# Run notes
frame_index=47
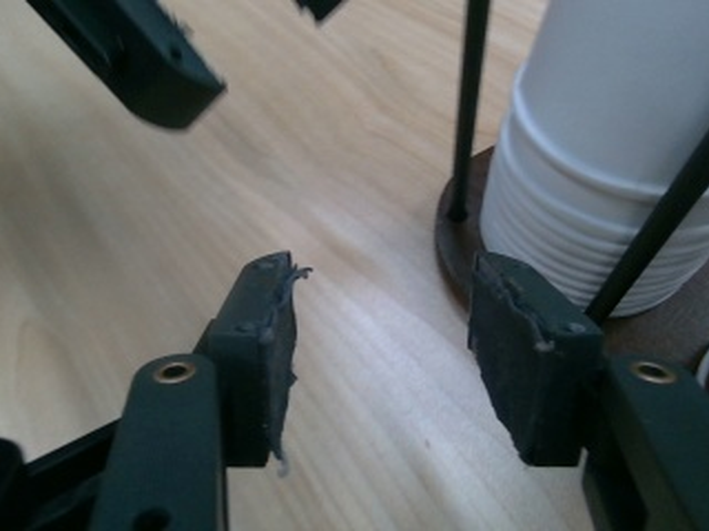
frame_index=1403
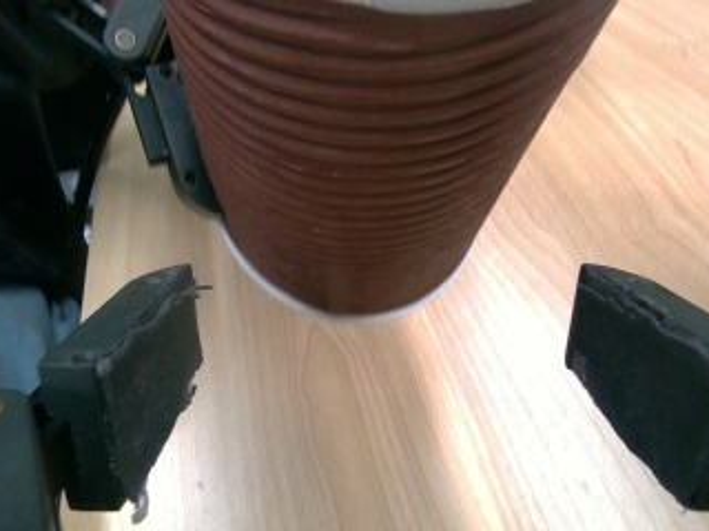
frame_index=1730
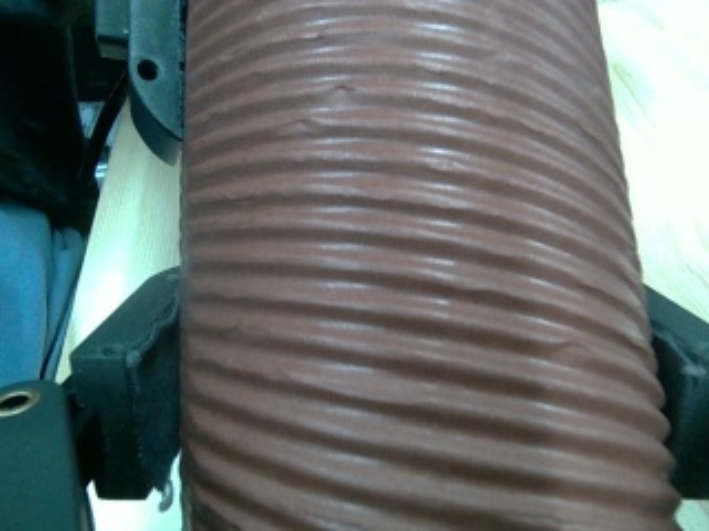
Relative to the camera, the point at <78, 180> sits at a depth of 317 mm.
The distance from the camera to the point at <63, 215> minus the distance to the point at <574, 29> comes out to 232 mm.
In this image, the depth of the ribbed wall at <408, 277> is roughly 52 mm.
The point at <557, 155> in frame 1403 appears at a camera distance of 282 mm.
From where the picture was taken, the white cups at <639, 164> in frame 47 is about 116 mm away.
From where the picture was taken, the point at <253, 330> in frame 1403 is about 242 mm away.
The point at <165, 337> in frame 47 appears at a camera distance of 187 mm.
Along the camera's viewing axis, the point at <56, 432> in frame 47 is 170 mm out.
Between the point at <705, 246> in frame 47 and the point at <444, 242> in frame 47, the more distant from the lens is the point at <444, 242> in frame 47.
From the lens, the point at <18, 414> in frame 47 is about 174 mm away.
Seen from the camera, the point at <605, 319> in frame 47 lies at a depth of 150 mm.
